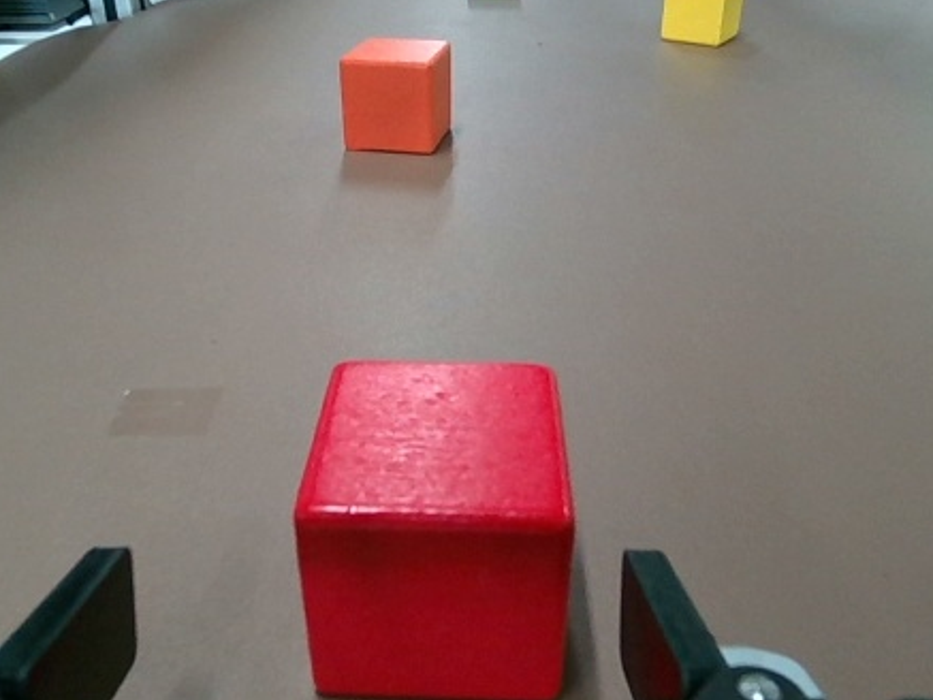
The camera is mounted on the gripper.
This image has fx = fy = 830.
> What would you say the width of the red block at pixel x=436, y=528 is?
Looks like 48mm.
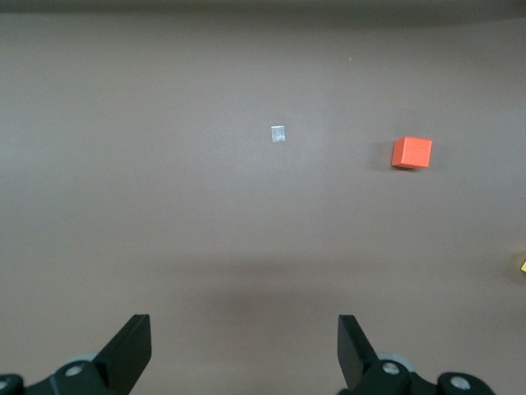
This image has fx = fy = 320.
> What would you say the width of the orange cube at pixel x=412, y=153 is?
Looks like 65mm.
